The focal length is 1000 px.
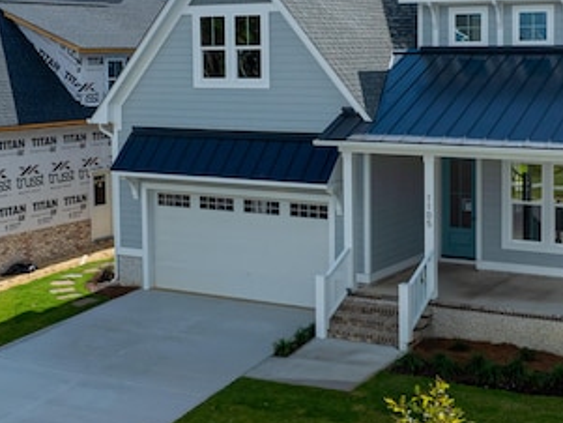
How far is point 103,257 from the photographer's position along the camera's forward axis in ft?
87.2

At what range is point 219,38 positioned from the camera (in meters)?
20.2

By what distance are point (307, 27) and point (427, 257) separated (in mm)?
4976

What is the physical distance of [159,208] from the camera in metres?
21.9

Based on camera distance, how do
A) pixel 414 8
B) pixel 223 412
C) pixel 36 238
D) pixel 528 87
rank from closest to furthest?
pixel 223 412, pixel 528 87, pixel 414 8, pixel 36 238

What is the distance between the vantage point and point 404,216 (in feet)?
67.5

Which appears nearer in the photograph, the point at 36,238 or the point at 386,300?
the point at 386,300

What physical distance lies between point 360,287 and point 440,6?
600 centimetres

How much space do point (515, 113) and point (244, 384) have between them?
21.5ft

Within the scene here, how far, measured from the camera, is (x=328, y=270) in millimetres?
18588

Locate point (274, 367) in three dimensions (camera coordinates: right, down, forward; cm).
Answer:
(-12, 256, 1661)

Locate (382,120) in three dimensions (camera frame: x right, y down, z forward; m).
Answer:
(1.86, -1.67, 18.38)

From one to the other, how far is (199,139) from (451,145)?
5.85m

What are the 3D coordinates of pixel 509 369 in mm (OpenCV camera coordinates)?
(3484, 2411, 15254)

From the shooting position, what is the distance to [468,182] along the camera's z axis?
814 inches

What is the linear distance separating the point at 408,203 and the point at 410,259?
3.81 feet

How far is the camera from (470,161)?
20575mm

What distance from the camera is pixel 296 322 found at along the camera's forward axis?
1906 cm

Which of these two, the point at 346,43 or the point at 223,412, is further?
the point at 346,43

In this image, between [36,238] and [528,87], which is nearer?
[528,87]

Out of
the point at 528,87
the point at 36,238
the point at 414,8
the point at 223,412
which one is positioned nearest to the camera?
the point at 223,412

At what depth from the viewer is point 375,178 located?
19606 mm

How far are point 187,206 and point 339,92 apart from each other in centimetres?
455
